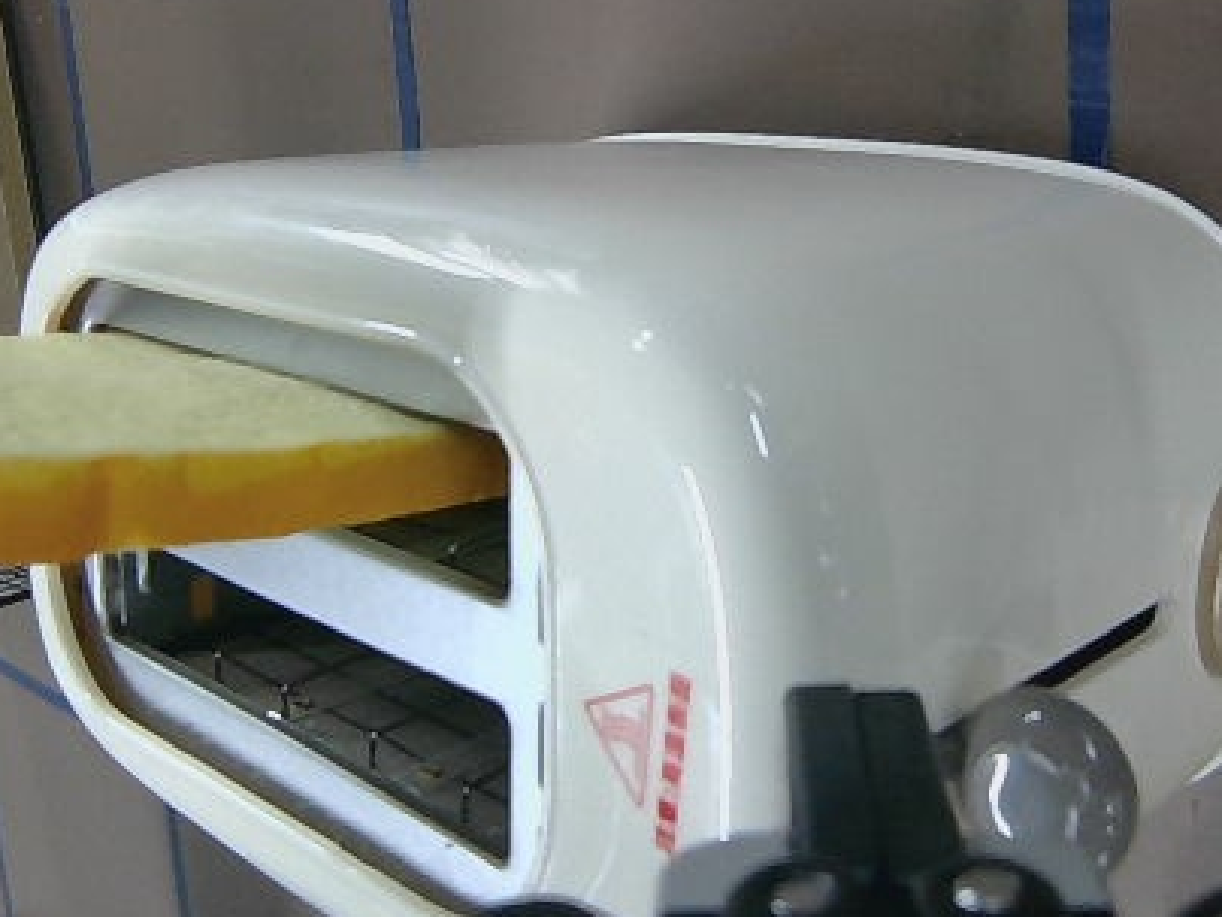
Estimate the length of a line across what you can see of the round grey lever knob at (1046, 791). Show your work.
Real size ≈ 2.1 cm
Opposite edges: (963, 758), (1132, 826)
Size in the image = √((1132 - 963)² + (826 - 758)²) = 182 px
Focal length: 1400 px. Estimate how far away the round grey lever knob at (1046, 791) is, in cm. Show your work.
Depth = focal length · real size / size in the image = 1400 · 2.1 / 182 = 16.2 cm
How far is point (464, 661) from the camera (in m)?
0.21
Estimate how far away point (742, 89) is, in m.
0.37
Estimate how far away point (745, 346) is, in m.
0.18
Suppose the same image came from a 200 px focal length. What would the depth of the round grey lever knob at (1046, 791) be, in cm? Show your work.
Depth = focal length · real size / size in the image = 200 · 2.1 / 182 = 2.3 cm
